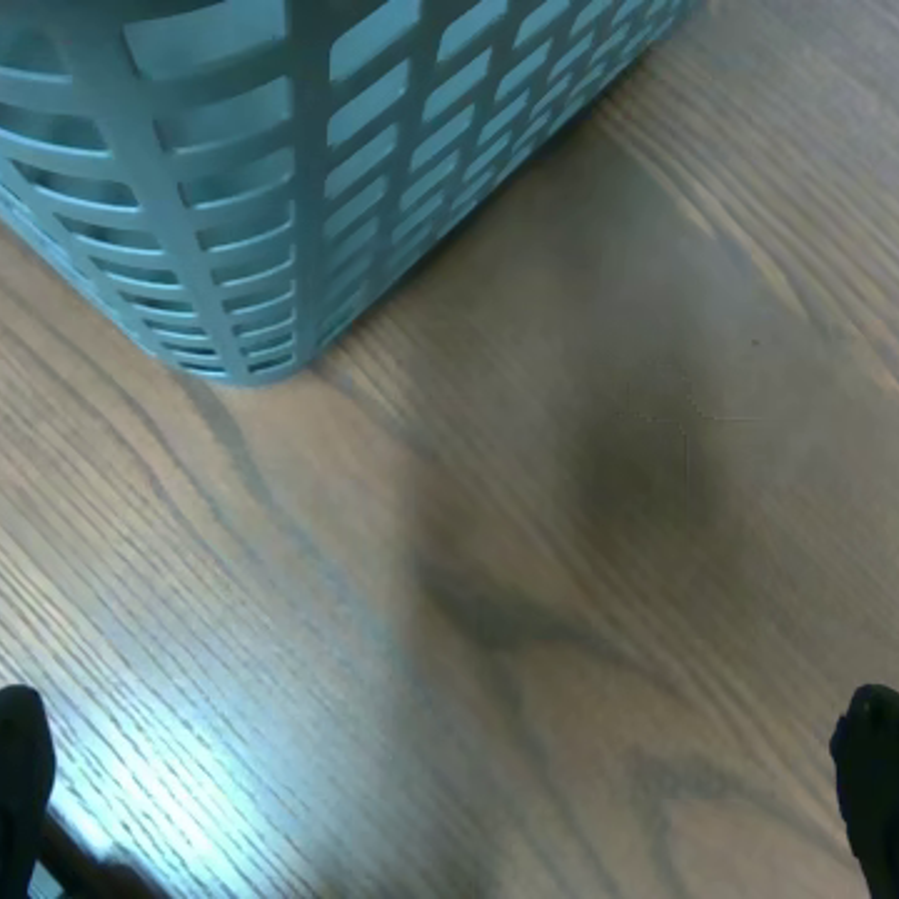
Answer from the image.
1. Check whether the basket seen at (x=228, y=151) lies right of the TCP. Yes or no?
No.
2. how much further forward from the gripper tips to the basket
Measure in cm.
9.6 cm.
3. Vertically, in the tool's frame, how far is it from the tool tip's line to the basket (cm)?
Up by 5.5 cm.
